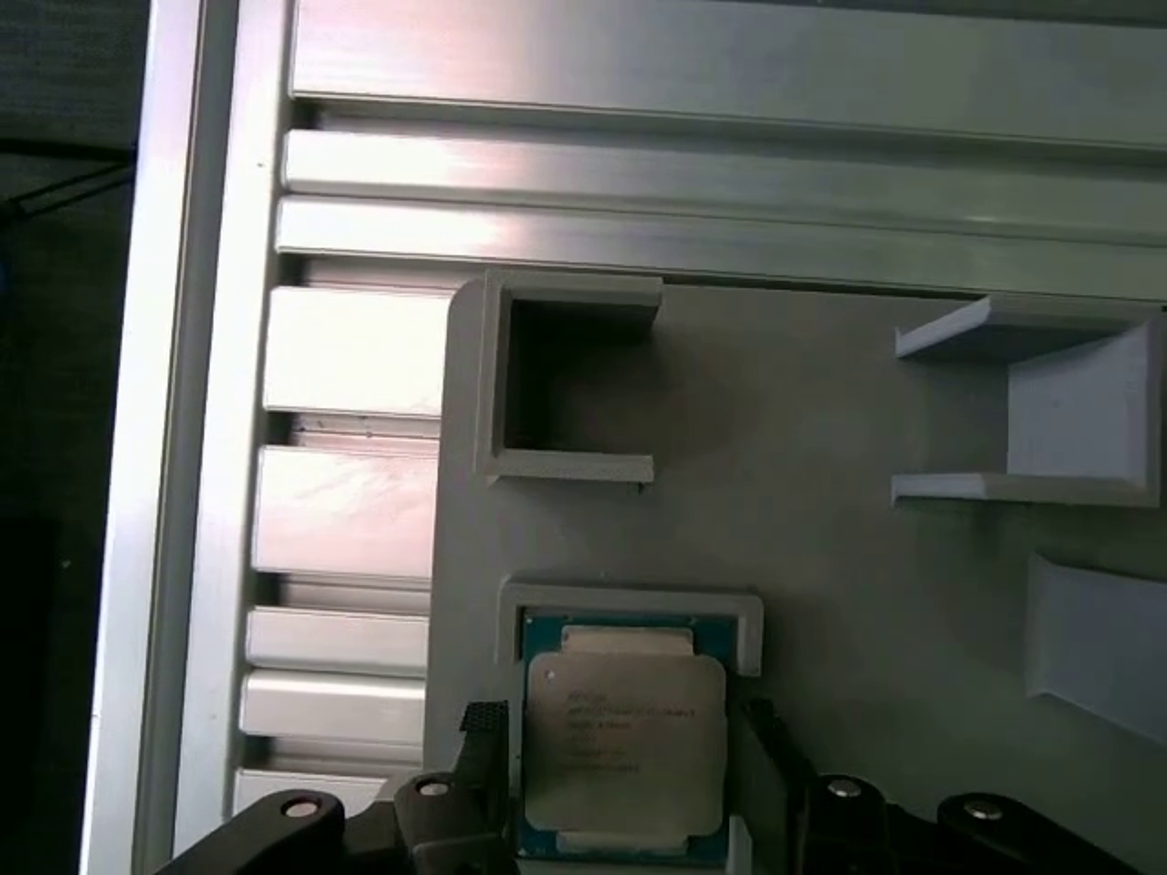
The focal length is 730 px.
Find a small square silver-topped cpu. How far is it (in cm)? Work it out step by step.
Pixel: (626, 742)
Edges: (524, 751), (724, 751)
Apparent span = 724 − 524 = 200 px
Actual span ≈ 4.3 cm
Distance = focal length × actual span ÷ apparent span = 730 × 4.3 ÷ 200 = 15.7 cm
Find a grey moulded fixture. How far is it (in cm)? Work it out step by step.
Pixel: (1084, 363)
Edges: (1026, 500), (1031, 299)
Apparent span = √((1031 − 1026)² + (500 − 299)²) = 201 px
Actual span ≈ 3.8 cm
Distance = focal length × actual span ÷ apparent span = 730 × 3.8 ÷ 201 = 13.8 cm
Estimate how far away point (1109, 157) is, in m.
0.182
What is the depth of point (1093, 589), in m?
0.153
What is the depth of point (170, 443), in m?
0.179
